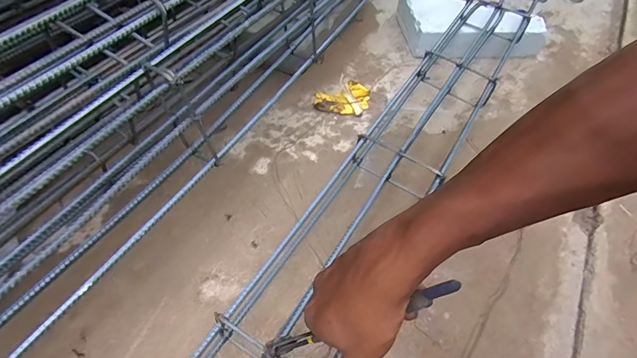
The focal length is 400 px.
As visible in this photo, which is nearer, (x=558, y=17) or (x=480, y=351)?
(x=480, y=351)

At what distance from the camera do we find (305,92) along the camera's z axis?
0.919 metres

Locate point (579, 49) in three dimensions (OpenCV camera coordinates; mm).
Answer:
(765, -378, 1174)

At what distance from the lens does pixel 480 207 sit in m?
0.212

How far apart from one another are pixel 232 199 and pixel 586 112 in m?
0.603

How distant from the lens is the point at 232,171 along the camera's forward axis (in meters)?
0.758

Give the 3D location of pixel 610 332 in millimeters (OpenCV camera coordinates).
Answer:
(448, 236, 614)

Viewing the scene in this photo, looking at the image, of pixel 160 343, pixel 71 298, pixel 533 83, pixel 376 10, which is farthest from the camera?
pixel 376 10

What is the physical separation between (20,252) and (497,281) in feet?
2.102

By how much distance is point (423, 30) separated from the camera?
0.999 metres

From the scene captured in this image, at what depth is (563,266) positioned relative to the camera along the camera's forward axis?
0.701 meters

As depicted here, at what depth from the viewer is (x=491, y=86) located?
0.770 metres

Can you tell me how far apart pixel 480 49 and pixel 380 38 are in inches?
10.43

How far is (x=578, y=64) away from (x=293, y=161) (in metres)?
0.903

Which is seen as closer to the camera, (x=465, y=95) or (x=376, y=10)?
(x=465, y=95)

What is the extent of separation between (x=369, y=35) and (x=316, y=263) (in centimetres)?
72.7

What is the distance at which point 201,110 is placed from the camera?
0.480m

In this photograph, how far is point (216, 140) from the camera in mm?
808

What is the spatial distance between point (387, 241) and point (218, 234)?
476 mm

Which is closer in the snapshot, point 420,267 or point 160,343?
point 420,267

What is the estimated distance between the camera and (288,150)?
0.804 meters

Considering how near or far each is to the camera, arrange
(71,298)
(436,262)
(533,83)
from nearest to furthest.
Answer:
(436,262) → (71,298) → (533,83)

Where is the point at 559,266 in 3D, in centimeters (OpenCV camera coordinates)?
(41.5, 15.1, 69.0)
